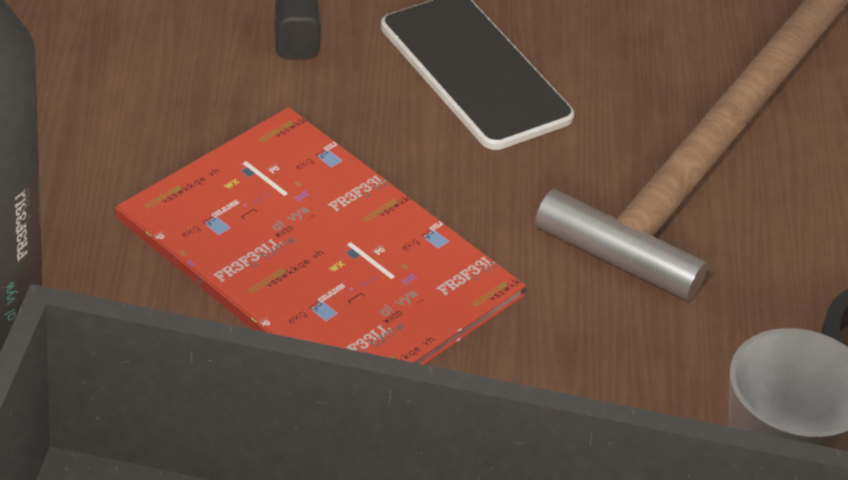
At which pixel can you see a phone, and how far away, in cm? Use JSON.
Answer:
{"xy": [477, 72], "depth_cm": 166.0}

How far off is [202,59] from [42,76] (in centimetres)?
10.9

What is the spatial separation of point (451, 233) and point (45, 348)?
31.2cm

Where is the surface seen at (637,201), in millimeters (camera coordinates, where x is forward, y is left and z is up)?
(1559, -136, 25)

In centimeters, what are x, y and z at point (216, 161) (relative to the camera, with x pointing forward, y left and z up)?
(157.1, 13.4, 5.1)

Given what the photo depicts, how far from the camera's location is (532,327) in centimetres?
150.3

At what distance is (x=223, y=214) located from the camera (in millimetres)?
1537

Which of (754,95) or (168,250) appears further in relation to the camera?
(754,95)

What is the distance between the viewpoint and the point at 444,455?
133.7cm

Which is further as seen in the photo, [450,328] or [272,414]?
[450,328]

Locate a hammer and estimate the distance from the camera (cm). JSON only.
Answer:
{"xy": [685, 168], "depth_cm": 158.4}

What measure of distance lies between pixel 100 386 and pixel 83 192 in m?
0.23

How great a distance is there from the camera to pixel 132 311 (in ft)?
4.33

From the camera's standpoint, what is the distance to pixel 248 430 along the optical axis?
135.5cm

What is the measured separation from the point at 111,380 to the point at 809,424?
0.41m

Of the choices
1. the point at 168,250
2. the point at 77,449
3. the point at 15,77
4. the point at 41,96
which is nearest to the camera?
the point at 15,77

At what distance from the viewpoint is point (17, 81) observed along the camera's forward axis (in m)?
1.27

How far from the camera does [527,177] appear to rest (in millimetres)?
1601

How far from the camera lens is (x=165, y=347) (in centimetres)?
132.1
